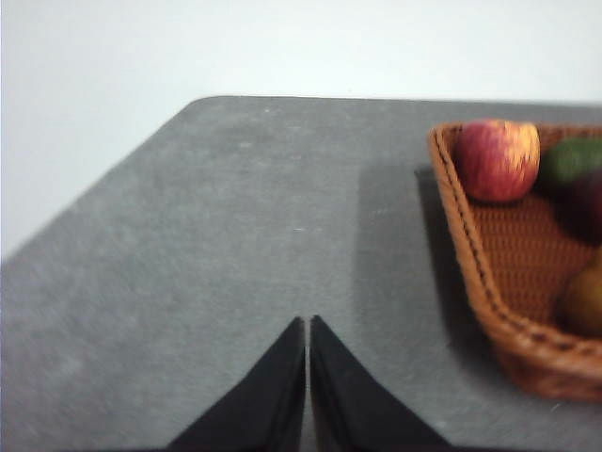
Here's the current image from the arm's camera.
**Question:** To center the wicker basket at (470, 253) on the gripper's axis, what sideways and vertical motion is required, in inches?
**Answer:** 3.6 in to the right / 1.2 in down

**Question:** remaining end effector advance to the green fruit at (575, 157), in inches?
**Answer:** 10.1 in

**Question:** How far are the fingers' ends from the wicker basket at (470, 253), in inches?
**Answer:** 6.1 in

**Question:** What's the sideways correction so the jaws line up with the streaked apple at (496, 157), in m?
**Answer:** 0.154 m to the right

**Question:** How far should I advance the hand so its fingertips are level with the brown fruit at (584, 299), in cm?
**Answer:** 11.2 cm

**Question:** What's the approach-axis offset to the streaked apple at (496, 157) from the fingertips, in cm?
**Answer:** 24.6 cm

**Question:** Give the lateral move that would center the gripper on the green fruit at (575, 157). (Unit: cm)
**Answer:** 22.5 cm to the right

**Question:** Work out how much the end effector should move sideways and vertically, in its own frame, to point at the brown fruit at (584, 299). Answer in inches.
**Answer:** 6.2 in to the right / 2.2 in down

